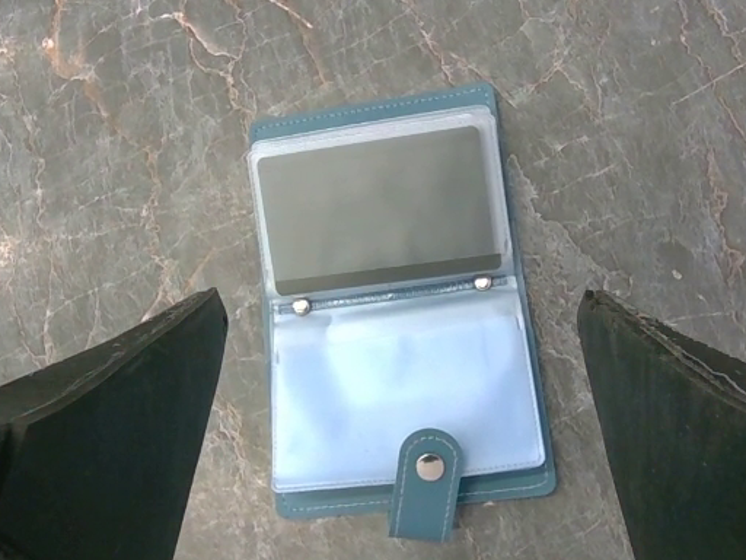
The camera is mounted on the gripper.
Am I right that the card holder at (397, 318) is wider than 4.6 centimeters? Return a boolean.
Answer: True
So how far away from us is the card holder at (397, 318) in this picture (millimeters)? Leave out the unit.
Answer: 238
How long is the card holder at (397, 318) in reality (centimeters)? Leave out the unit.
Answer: 16.6
